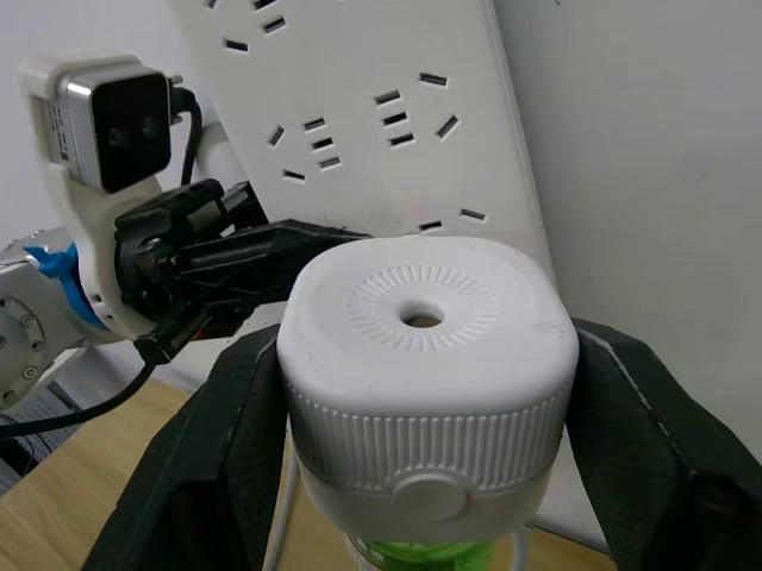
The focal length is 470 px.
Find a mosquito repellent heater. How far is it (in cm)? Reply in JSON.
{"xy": [423, 358], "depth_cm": 7.9}
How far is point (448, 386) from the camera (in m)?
0.072
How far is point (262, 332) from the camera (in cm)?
9.4
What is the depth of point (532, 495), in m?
0.086
